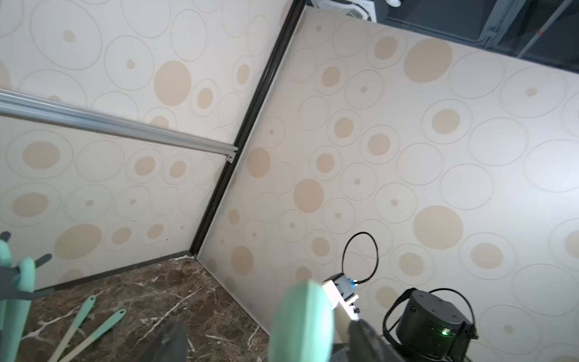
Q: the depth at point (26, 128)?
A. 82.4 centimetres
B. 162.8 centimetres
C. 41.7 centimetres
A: C. 41.7 centimetres
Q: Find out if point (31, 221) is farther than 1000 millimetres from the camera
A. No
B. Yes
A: A. No
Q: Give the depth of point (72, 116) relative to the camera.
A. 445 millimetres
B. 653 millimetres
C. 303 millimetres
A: A. 445 millimetres
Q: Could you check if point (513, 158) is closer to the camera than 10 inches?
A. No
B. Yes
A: A. No
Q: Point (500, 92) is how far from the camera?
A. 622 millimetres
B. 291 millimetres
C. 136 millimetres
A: A. 622 millimetres
